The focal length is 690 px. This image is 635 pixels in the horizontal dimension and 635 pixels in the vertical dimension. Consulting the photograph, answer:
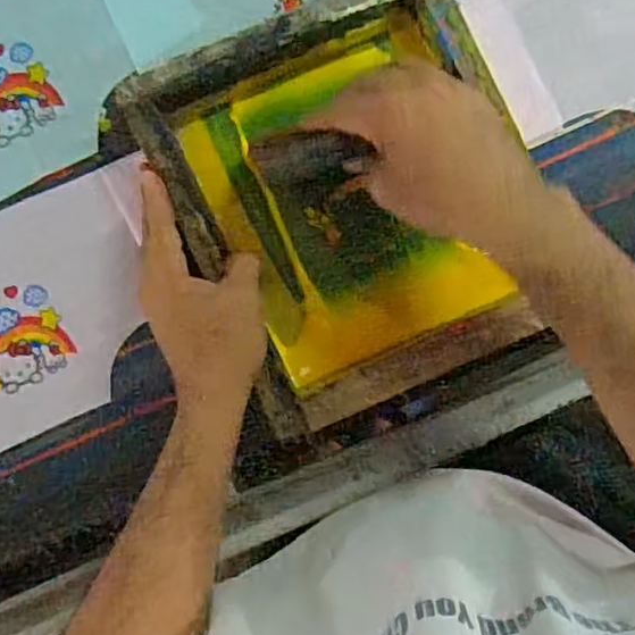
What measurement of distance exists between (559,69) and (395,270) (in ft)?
0.65

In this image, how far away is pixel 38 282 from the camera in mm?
515

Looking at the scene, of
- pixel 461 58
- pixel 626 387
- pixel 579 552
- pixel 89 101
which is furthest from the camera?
pixel 89 101

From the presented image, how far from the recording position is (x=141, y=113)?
47.4cm

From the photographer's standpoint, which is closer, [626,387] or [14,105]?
[626,387]

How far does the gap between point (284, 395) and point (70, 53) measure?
308mm

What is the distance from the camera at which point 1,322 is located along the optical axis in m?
0.52

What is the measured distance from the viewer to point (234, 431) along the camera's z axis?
17.88 inches

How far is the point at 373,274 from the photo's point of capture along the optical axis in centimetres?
52.1

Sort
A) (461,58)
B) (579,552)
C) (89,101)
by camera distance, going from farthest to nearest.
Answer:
1. (89,101)
2. (461,58)
3. (579,552)

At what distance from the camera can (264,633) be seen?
38.4cm

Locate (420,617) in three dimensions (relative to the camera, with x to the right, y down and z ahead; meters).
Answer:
(0.048, 0.139, 0.326)

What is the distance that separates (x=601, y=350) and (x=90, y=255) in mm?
360

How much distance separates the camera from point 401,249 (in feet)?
1.70

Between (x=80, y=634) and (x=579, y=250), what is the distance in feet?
1.15

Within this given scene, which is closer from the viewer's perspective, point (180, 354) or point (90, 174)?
point (180, 354)

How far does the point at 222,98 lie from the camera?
1.624 ft

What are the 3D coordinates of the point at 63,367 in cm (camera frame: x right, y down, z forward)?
(-19.2, 3.7, 52.0)

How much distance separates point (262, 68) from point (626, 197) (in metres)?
0.29

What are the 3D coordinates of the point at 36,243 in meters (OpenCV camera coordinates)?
(-0.210, -0.056, 0.513)

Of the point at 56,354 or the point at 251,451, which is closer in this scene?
the point at 251,451

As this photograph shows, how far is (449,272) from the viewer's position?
20.27 inches

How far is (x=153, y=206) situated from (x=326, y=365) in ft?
0.56
